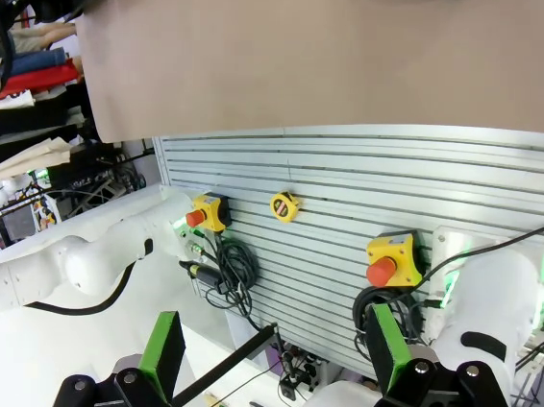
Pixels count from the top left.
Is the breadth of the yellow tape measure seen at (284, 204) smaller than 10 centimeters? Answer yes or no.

yes

